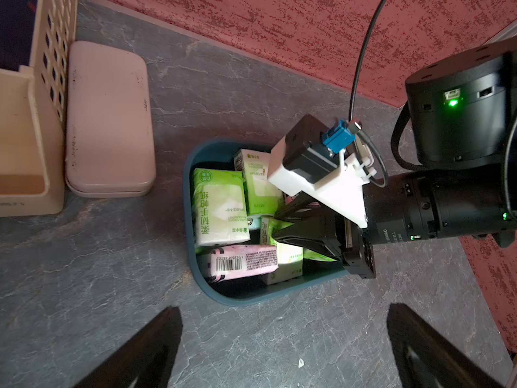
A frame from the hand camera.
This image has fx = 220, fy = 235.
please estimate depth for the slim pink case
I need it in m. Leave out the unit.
0.221
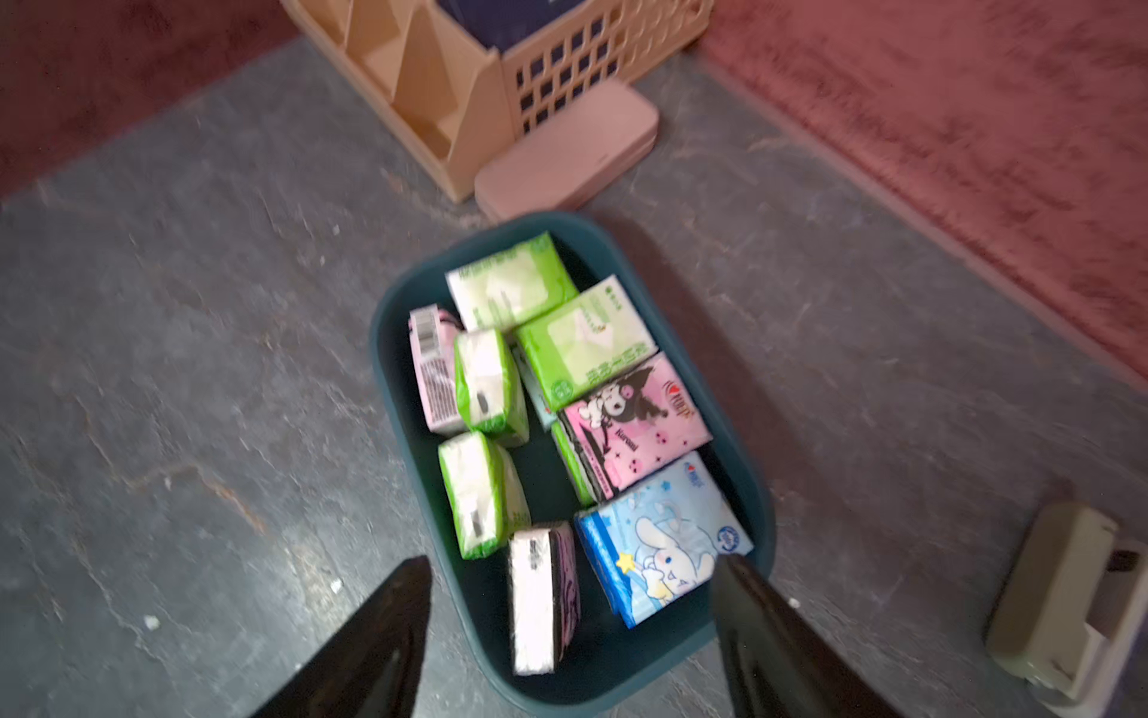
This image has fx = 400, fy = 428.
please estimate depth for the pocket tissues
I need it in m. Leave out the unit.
0.239
